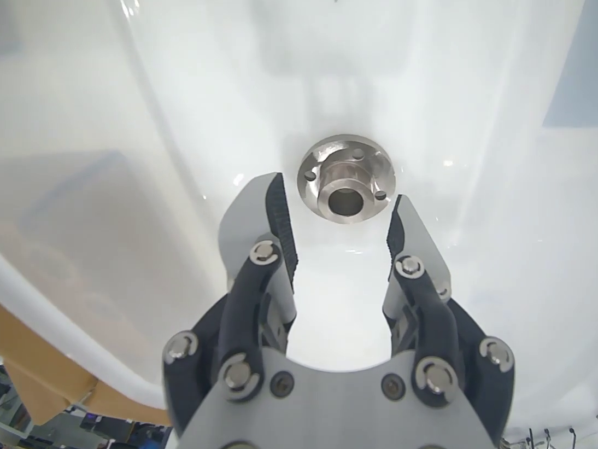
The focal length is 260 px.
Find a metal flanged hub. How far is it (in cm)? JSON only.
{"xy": [345, 184], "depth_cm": 12.9}
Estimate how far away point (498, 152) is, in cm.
14.1
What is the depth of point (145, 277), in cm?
16.4
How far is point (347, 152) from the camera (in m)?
0.136
